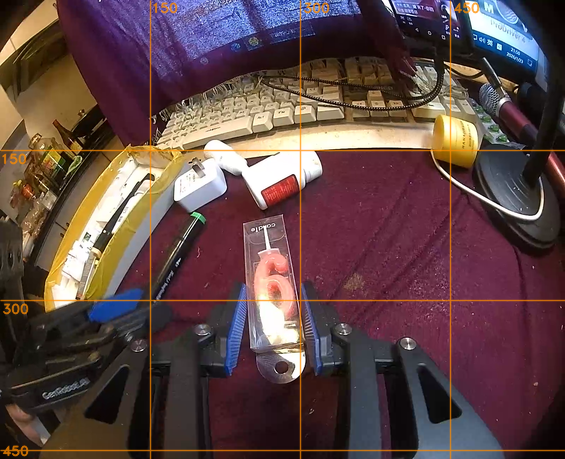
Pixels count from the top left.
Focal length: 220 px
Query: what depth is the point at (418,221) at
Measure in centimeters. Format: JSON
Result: {"value_cm": 12}
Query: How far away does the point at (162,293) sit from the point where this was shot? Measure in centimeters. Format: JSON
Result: {"value_cm": 16}
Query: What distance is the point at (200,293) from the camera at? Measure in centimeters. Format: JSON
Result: {"value_cm": 16}
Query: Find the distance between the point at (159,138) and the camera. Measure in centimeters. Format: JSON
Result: {"value_cm": 31}
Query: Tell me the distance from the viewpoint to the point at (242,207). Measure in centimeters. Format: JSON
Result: {"value_cm": 19}
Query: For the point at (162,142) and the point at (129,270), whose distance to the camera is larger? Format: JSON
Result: {"value": "point at (162,142)"}
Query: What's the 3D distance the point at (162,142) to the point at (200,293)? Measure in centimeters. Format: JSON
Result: {"value_cm": 26}
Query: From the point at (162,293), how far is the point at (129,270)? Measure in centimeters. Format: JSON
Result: {"value_cm": 8}
